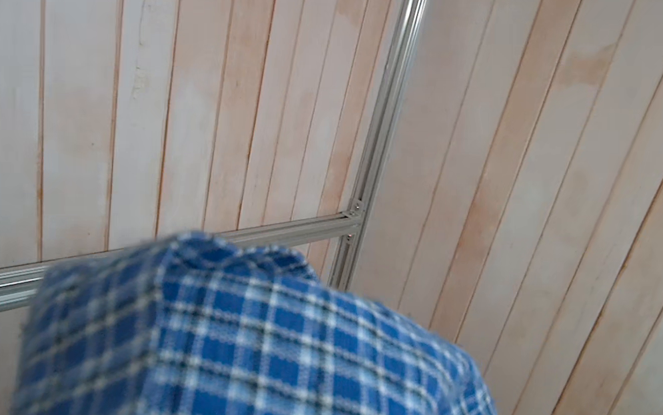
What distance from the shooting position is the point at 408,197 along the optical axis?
86.1cm

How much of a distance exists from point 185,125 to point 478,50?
49.0 centimetres

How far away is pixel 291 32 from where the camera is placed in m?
0.66

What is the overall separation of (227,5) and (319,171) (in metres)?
0.31

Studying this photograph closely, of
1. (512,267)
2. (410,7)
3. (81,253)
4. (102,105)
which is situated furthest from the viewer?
(410,7)

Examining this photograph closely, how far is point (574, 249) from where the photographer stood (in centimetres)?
68.8

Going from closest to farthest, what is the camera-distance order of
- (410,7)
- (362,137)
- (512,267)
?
(512,267) → (410,7) → (362,137)

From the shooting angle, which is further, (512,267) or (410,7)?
(410,7)

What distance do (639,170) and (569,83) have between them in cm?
15.3

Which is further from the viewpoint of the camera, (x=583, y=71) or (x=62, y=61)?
(x=583, y=71)

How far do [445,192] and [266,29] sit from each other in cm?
40.7

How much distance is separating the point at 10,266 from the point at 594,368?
2.599ft

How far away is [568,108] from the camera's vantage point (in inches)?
26.76

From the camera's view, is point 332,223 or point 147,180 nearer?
point 147,180

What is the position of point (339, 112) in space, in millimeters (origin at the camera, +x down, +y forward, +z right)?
(-155, 794, 13)

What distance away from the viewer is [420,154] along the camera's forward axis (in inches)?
33.05

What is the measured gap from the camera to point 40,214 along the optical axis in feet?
1.59

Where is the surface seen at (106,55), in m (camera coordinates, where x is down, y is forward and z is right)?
(-0.151, 0.485, -0.241)

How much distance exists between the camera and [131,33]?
0.50 meters

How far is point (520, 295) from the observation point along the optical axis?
743 mm

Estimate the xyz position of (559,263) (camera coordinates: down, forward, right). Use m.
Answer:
(0.083, 0.703, 0.358)

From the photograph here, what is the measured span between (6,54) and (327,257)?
0.61 metres

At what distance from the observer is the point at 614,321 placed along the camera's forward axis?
0.66 m
